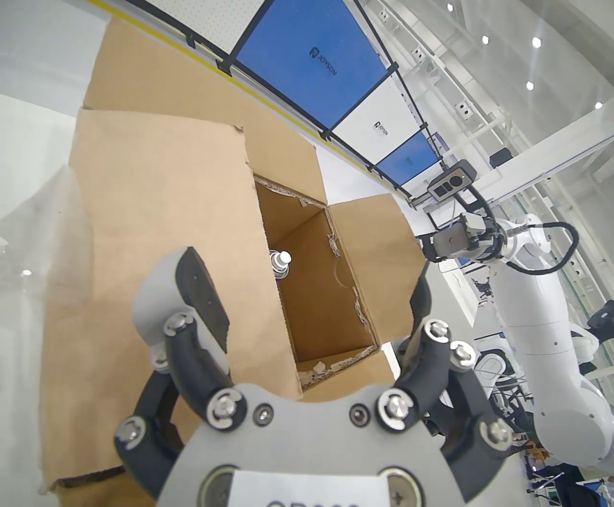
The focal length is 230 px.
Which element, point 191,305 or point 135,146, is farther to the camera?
point 135,146

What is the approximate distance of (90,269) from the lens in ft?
0.39

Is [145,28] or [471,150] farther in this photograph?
[471,150]

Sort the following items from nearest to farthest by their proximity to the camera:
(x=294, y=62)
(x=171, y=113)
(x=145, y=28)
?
(x=171, y=113), (x=145, y=28), (x=294, y=62)

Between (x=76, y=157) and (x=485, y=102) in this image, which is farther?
(x=485, y=102)

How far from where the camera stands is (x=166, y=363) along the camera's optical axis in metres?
0.08

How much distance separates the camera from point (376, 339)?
0.30 meters

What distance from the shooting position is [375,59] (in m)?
2.35

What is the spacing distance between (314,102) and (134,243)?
119.11 inches

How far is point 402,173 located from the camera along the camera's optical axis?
452.4 centimetres

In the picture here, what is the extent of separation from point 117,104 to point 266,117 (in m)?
0.19

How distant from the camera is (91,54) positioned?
103.4cm

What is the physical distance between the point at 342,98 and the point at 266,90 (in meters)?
0.92

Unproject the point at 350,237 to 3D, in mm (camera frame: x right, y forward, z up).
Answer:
(59, 356, 24)

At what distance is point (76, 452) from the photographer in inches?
3.36

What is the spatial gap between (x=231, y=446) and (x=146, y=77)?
0.29 meters

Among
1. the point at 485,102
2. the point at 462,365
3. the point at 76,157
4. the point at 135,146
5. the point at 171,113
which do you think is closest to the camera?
the point at 462,365

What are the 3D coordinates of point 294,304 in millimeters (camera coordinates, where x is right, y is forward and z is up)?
(-31, 401, -89)

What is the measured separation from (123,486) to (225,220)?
16.6 centimetres

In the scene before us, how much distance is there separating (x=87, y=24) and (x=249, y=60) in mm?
1227

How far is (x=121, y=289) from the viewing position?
125 millimetres

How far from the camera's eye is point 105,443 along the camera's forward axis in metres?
0.09

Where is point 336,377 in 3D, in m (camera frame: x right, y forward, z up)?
(0.023, 0.225, -0.123)
